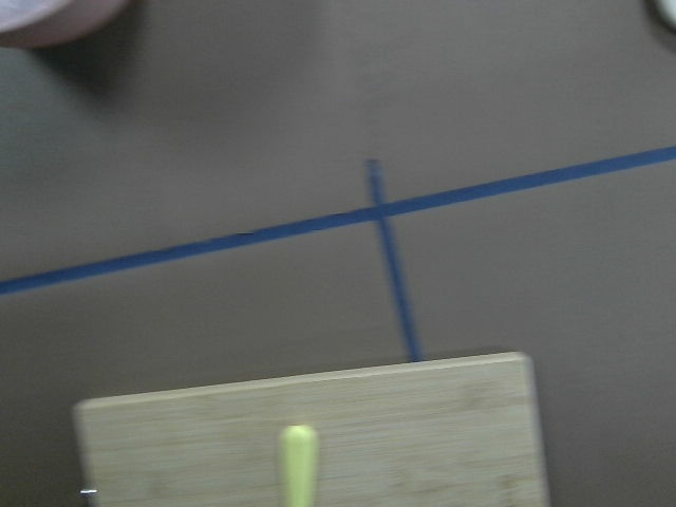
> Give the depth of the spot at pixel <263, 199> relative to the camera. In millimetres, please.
Close to 365mm.
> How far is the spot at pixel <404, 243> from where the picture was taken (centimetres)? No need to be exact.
Looks like 37cm.
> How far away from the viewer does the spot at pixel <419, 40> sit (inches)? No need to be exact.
Roughly 14in.
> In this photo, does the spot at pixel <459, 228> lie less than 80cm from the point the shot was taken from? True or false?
True
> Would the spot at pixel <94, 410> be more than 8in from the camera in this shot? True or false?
True
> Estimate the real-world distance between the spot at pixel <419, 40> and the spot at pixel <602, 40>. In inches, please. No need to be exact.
Close to 5in.
